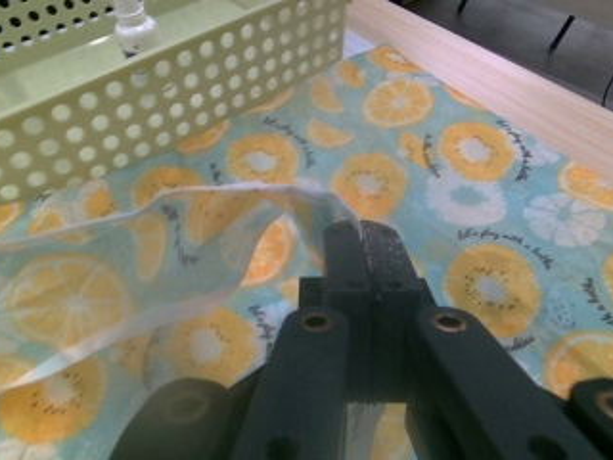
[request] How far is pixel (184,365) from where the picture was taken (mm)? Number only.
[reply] 203
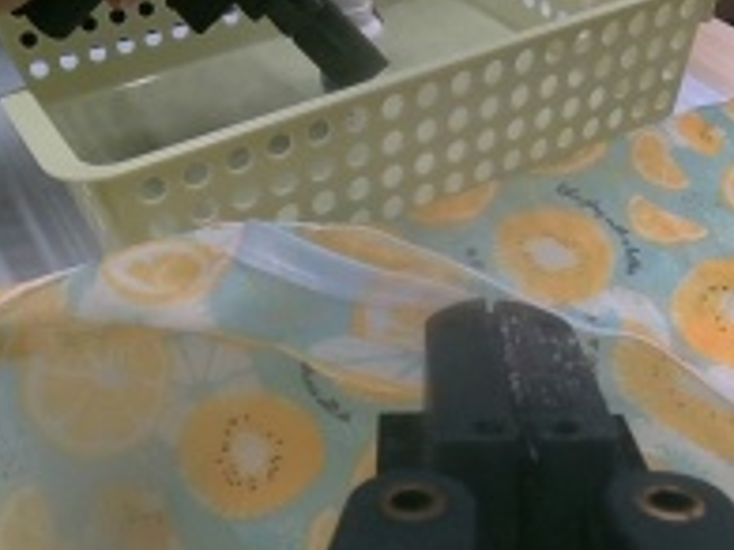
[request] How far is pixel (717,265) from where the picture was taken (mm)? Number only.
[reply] 305
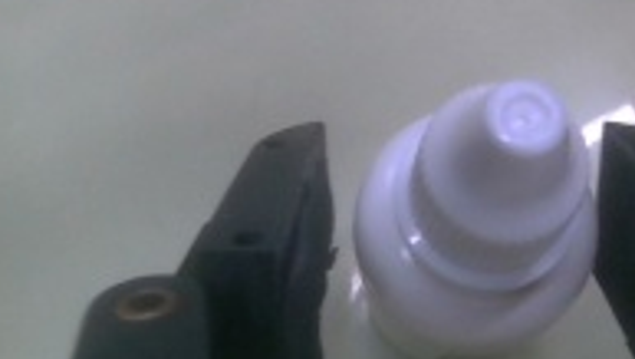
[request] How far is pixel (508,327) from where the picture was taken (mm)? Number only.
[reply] 74
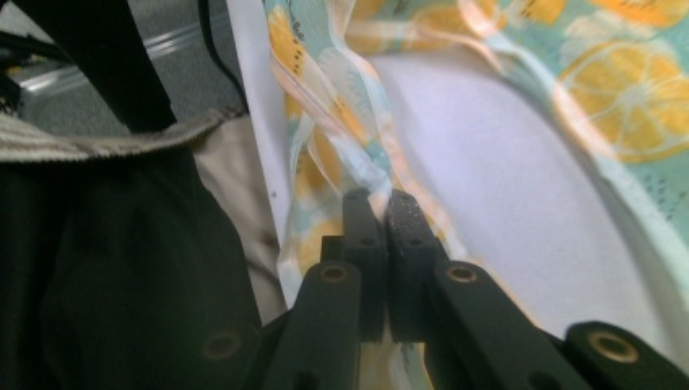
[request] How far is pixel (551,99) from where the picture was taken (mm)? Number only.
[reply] 136
